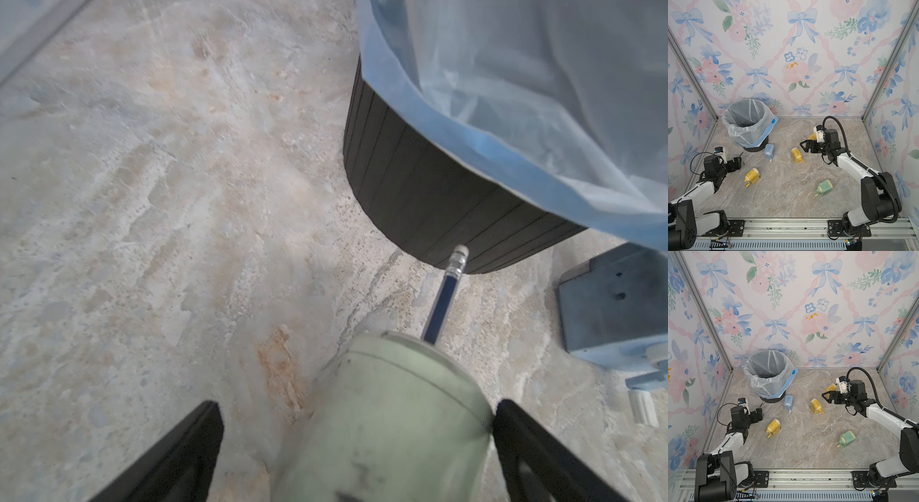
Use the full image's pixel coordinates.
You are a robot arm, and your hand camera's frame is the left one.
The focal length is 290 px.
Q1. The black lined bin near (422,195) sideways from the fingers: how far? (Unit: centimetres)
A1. right: 3.6 centimetres

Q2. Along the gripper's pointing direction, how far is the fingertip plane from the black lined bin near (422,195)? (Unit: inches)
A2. 3.8 inches

